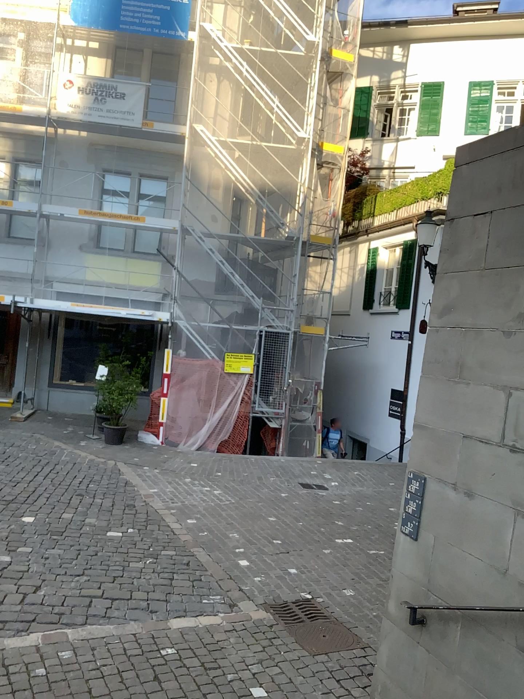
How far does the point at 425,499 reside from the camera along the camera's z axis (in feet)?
10.6

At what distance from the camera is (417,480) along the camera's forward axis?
331 cm

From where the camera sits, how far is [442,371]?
3213mm

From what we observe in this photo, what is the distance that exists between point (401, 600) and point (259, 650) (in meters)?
1.51

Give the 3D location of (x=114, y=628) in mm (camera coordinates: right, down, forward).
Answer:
(-1109, 2169, 4426)

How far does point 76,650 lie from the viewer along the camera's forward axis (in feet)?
13.4

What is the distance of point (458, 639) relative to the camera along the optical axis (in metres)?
2.87

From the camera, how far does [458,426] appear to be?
3.05 metres

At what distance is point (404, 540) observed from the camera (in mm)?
3371

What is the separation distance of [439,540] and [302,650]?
1899 millimetres

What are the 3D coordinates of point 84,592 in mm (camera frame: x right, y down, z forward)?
(-1480, 2102, 4898)

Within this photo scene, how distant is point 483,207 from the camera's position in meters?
3.06

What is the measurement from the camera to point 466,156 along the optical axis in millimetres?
3184

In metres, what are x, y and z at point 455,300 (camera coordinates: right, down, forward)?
(1.06, -0.23, 3.19)
